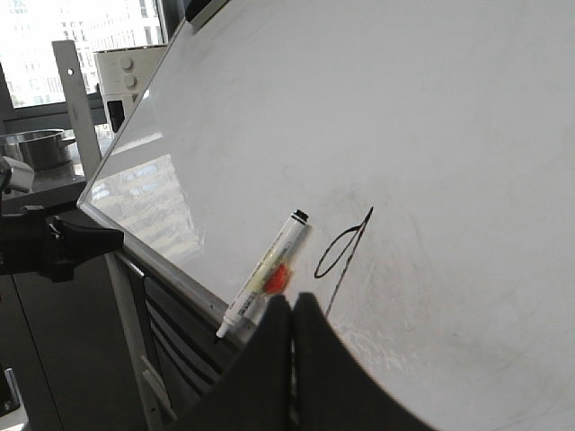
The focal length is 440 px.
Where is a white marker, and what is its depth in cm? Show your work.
Position in the image: (288, 237)
Opposite edges: (219, 338), (304, 213)
Size in the image = sqrt((304 - 219)^2 + (338 - 213)^2) = 151 px
Real size: about 13.1 cm
Distance from the camera = focal length * real size / size in the image = 440 * 13.1 / 151 = 38.2 cm
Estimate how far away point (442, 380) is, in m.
0.266
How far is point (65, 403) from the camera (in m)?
1.125
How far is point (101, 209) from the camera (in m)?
0.768
